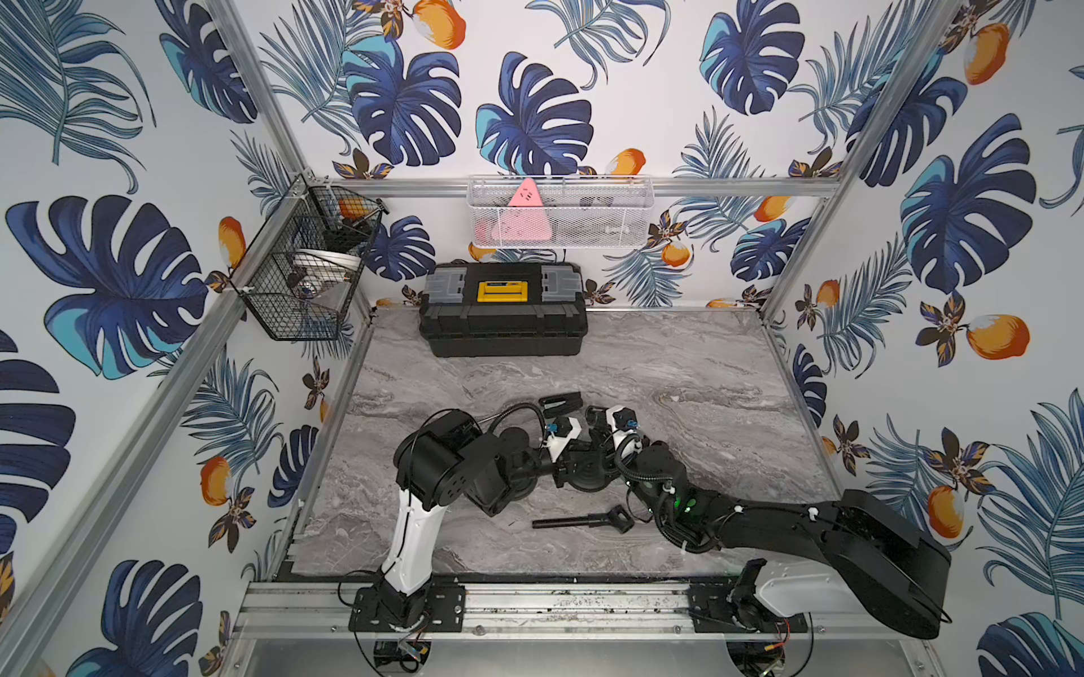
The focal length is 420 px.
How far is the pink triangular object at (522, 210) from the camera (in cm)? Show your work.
Edge pixels: (522, 180), (522, 241)
Physical span ≈ 12.7 cm
Apparent span = 241 - 180 = 61 px
Depth = focal length × physical span / apparent span = 420 × 12.7 / 61 = 87.4 cm
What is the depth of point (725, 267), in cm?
115.8
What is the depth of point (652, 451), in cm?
65.8
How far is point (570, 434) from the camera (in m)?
0.796
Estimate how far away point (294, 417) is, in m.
0.850
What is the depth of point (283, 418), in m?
0.855
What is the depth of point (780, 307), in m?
1.208
